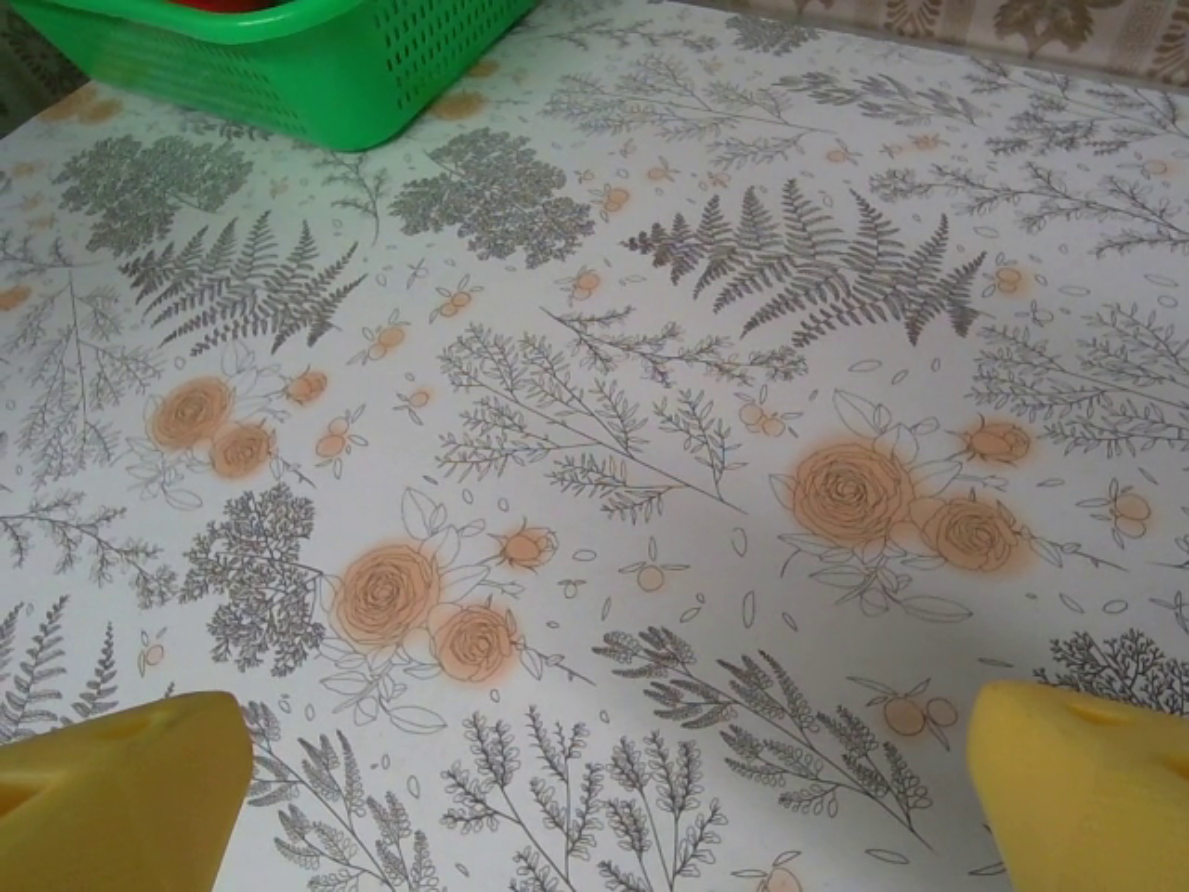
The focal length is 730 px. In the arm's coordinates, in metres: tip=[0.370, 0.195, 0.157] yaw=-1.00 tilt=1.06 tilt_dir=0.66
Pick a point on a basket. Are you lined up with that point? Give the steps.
Basket: pixel (327, 73)
Where the gripper would land if it went straight down: (683, 847)
Error right in the picture ≈ -0.150 m
Error up in the picture ≈ 0.347 m
Picture right, in the arm's axes = (cos(yaw), sin(yaw)) = (cos(-1.00), sin(-1.00)) = (0.540, -0.841)
Picture up, in the arm's axes = (-sin(yaw), cos(yaw)) = (0.841, 0.540)
Move = error right * picture right + error up * picture up = -0.150 * (0.540, -0.841) + 0.347 * (0.841, 0.540) = (0.211, 0.314) m
Target = tip + move = (0.370, 0.195) + (0.211, 0.314) = (0.581, 0.509) m
Length of the move = sqrt(0.211^2 + 0.314^2) = 0.378 m
Lined up (within 0.02 m)? 0.378 >= 0.02, so no
